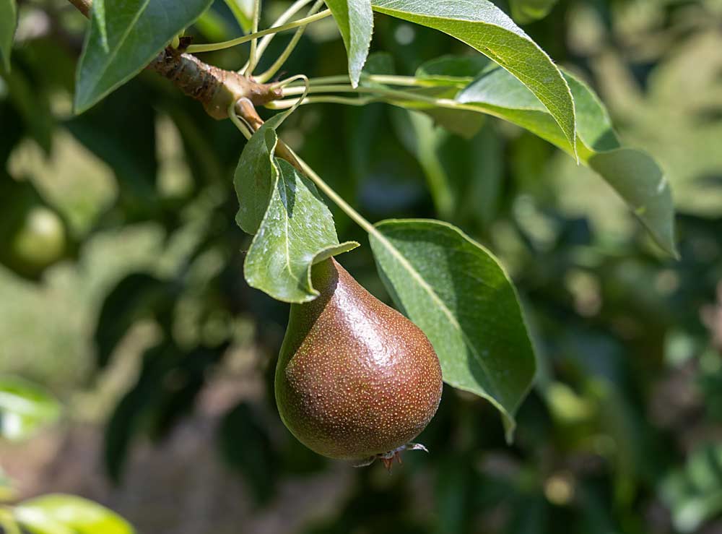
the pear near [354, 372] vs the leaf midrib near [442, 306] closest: the pear
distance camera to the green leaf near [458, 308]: 48 cm
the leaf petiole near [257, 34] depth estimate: 43 cm
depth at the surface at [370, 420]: 41 cm
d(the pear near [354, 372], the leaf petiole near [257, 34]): 11 cm
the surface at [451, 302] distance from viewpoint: 48 cm
